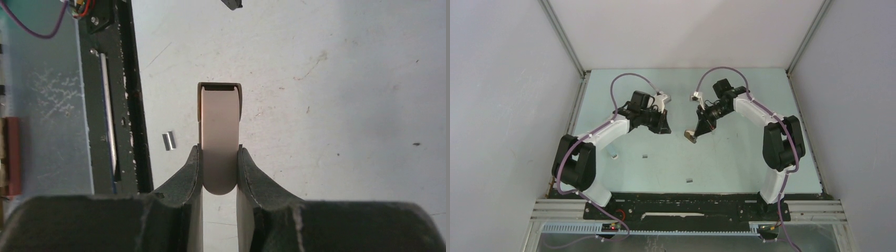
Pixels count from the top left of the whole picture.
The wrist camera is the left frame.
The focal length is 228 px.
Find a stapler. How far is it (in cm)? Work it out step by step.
Position in the image: (220, 116)
Endpoints: (220, 83), (220, 195)
Size in pixels = 195 - 83 = 112 px
Real size ≈ 6.9 cm
Distance from the camera = focal length * real size / size in pixels = 228 * 6.9 / 112 = 14.0 cm
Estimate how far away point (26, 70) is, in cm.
56.4
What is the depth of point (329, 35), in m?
0.227
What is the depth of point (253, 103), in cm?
26.7
